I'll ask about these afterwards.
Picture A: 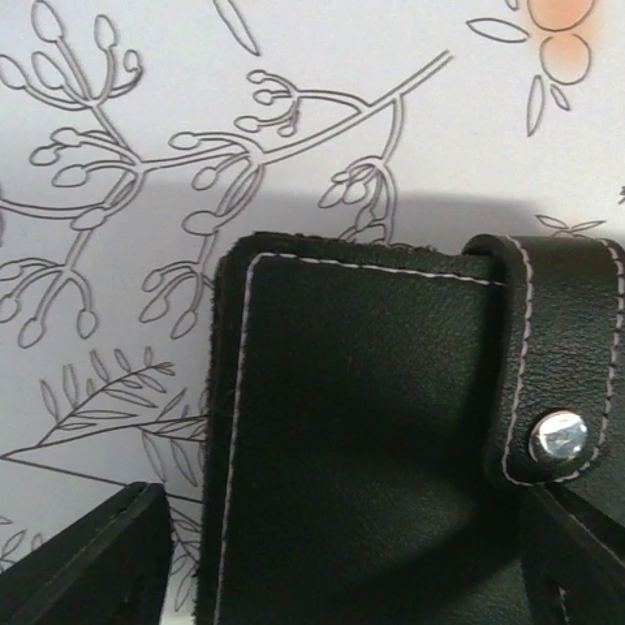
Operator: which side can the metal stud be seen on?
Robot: Right
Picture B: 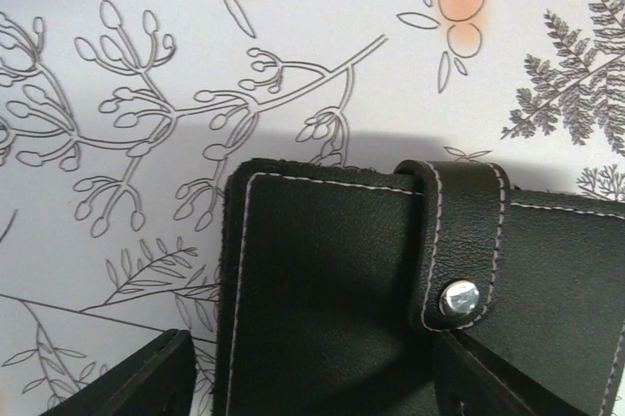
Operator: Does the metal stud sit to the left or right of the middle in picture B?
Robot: Right
